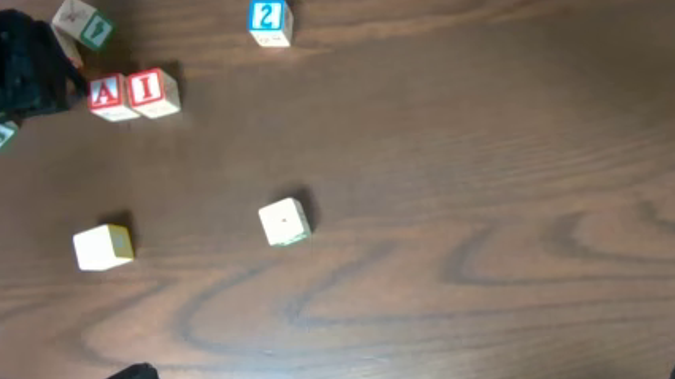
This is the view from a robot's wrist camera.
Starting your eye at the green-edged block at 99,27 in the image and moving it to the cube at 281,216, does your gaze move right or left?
right
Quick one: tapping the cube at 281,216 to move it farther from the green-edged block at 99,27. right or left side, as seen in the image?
left
